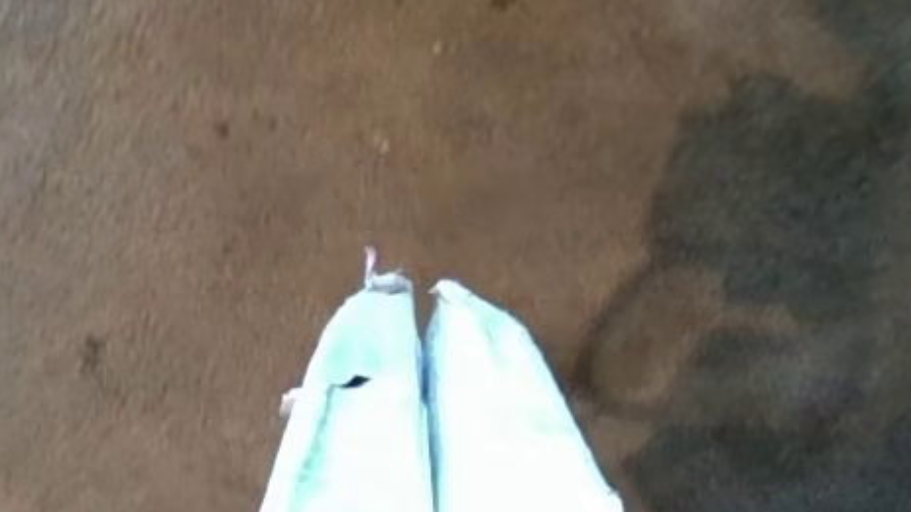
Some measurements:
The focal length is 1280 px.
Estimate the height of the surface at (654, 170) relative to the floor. approximately 0.0 centimetres
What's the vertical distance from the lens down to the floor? approximately 52.5 centimetres
